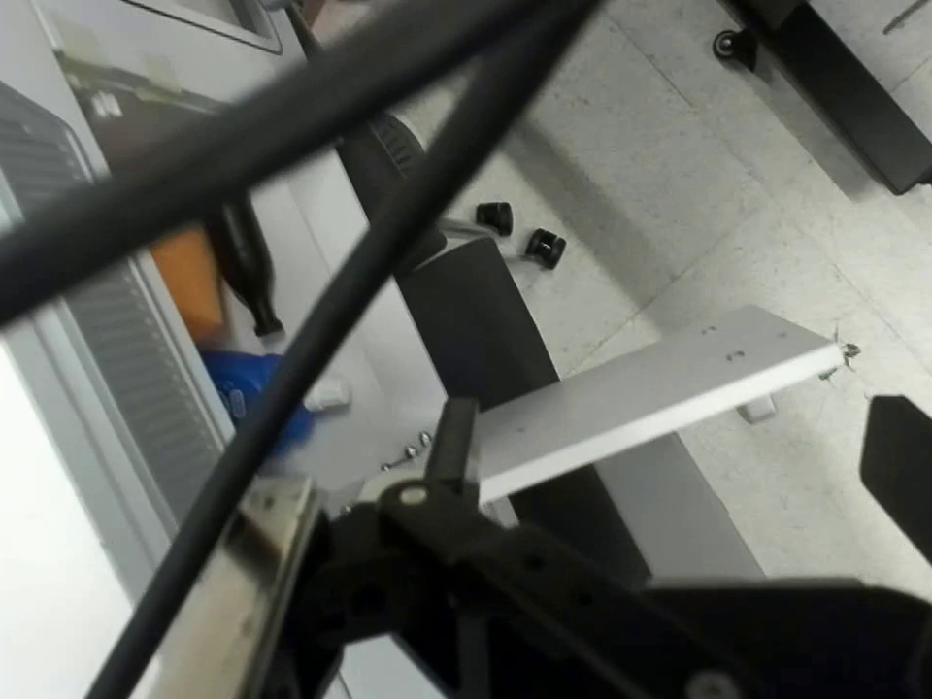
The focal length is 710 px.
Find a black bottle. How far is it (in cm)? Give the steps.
Position in the image: (234, 231)
Opposite edges: (223, 276), (270, 260)
Size in the image = sqrt((270 - 223)**2 + (276 - 260)**2) = 50 px
Physical size ~ 3.0 cm
Distance from the camera = focal length * physical size / size in the image = 710 * 3.0 / 50 = 42.6 cm
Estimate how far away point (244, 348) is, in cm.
44.8
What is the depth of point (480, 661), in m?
0.098
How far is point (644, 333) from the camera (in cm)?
108.8
